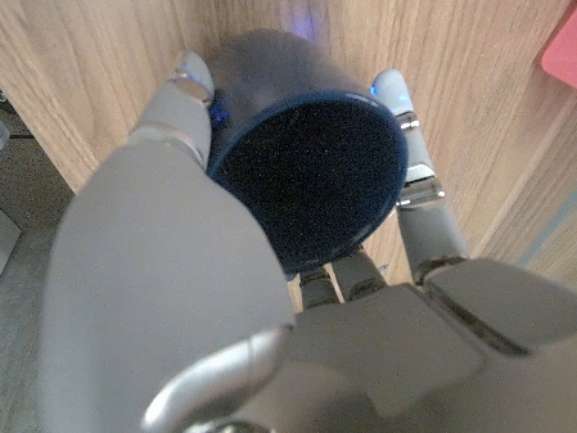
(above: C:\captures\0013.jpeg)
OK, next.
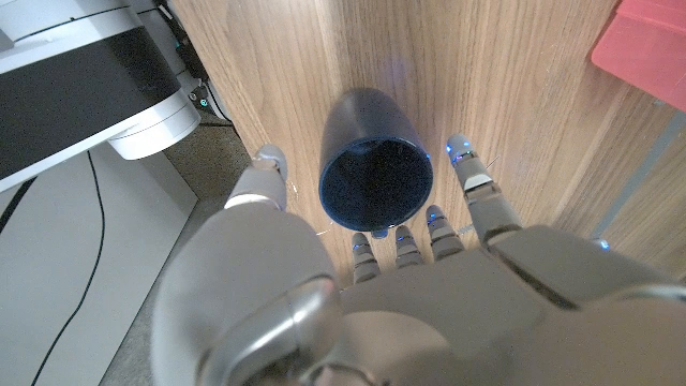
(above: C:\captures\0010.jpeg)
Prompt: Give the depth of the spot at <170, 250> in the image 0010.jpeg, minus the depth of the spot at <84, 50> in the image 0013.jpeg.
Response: 107.5 centimeters

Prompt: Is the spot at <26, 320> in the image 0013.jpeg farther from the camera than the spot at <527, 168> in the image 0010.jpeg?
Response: Yes

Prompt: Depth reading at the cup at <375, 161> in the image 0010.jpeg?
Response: 24.9 centimeters

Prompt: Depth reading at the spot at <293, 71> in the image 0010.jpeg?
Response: 21.4 centimeters

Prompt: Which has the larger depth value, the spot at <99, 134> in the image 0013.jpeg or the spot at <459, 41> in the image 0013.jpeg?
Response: The spot at <459, 41> in the image 0013.jpeg

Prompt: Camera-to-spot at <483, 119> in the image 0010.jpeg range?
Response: 25.2 centimeters

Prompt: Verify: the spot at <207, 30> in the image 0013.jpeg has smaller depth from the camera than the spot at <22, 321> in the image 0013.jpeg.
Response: Yes

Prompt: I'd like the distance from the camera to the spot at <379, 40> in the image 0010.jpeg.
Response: 20.1 centimeters

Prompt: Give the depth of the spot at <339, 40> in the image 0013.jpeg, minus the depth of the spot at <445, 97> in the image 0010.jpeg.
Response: -5.2 centimeters

